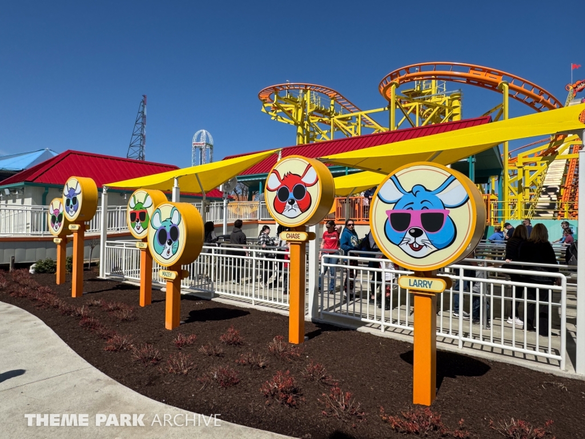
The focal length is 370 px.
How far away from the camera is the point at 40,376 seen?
4059 mm

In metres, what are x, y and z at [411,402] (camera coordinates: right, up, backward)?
(1.11, -1.70, -3.41)

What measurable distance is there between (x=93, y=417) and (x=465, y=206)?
147 inches

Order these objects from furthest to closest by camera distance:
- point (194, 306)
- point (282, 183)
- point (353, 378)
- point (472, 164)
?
point (472, 164) > point (194, 306) > point (282, 183) > point (353, 378)

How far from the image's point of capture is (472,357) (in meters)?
4.57

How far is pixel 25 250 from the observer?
12.5 metres

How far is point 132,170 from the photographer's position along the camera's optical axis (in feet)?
68.1

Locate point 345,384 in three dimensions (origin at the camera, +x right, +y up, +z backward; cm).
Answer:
(55, -169, -374)

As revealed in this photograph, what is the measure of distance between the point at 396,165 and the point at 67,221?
749 centimetres

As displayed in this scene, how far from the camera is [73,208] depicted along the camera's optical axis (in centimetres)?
816

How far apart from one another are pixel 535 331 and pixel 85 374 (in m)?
6.22

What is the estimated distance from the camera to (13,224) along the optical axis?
13.2 metres

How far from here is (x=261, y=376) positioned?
3949 millimetres

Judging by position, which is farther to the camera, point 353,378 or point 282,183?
point 282,183

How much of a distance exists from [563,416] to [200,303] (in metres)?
6.20

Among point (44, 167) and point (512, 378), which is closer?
point (512, 378)

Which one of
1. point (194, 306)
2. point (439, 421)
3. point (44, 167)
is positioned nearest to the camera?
point (439, 421)

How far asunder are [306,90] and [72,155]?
2090cm

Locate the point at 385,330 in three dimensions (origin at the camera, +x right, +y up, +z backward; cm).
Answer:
(145, -172, -566)

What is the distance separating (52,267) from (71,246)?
212 centimetres

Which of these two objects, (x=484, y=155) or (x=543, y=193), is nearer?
(x=484, y=155)

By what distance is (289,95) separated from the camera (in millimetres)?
33062

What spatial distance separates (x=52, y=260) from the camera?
40.1ft
